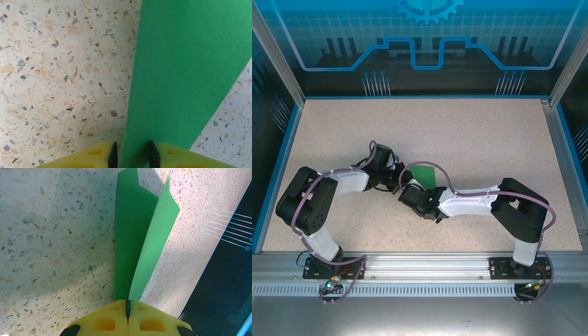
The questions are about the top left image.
to get to the paper at [196, 55], which way does the gripper go and how far on each axis
Should be 38 mm to the right, 31 mm up and 47 mm forward.
